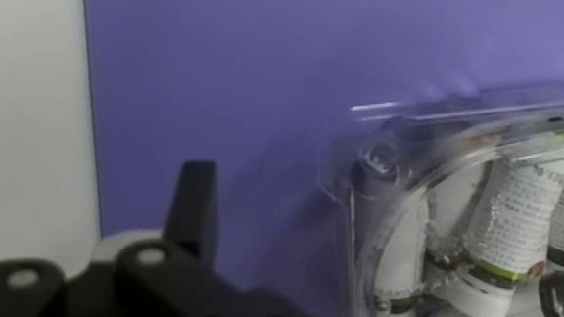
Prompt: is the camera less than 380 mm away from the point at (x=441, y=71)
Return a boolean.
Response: true

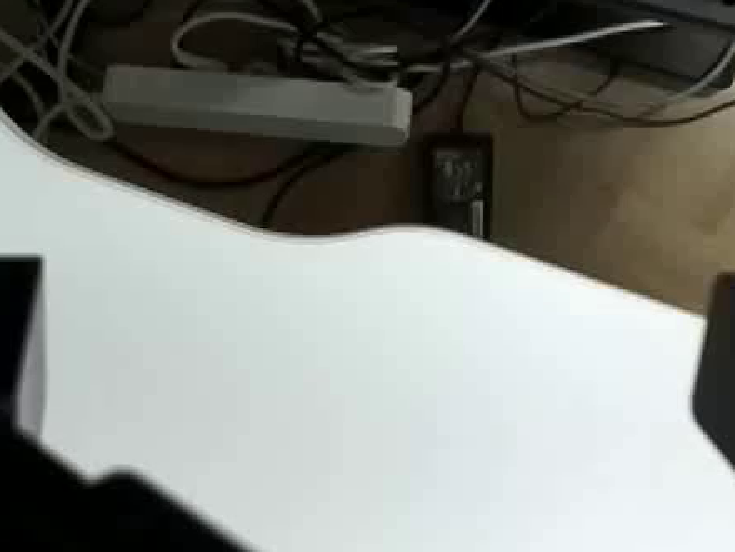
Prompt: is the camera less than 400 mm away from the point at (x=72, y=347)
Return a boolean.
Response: false

